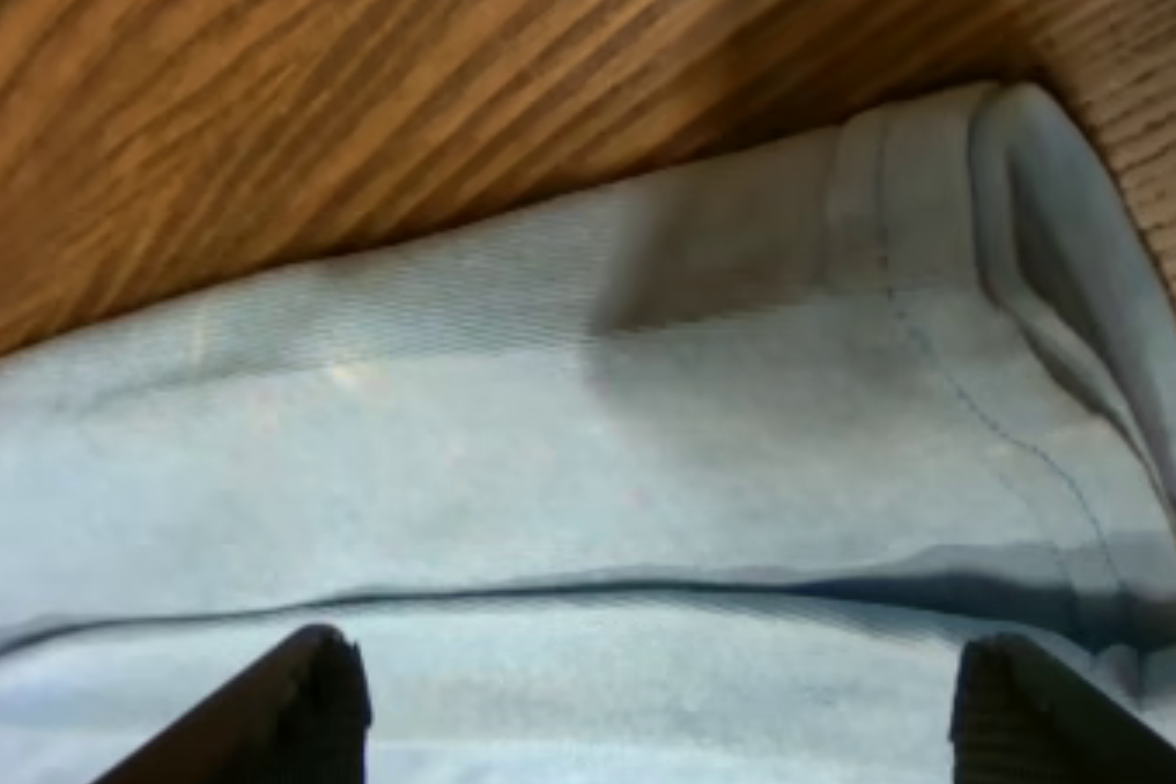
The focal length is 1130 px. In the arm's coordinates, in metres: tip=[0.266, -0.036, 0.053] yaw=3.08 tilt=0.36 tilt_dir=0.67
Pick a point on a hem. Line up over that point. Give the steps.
Hem: pixel (1014, 248)
Spot straight below the gripper: (784, 289)
Gap right in the picture ≈ 0.025 m
Gap up in the picture ≈ 0.012 m
Picture right, in the arm's axes = (cos(yaw), sin(yaw)) = (cos(3.08), sin(3.08)) = (-0.998, 0.062)
Picture up, in the arm's axes = (-sin(yaw), cos(yaw)) = (-0.062, -0.998)
Move = gap right * picture right + gap up * picture up = 0.025 * (-0.998, 0.062) + 0.012 * (-0.062, -0.998) = (-0.026, -0.010) m
New position = tip + move = (0.266, -0.036) + (-0.026, -0.010) = (0.240, -0.046) m
Length of the move = sqrt((-0.026)^2 + (-0.010)^2) = 0.028 m
Lined up to begin with (within 0.02 m)? 0.028 >= 0.02, so no
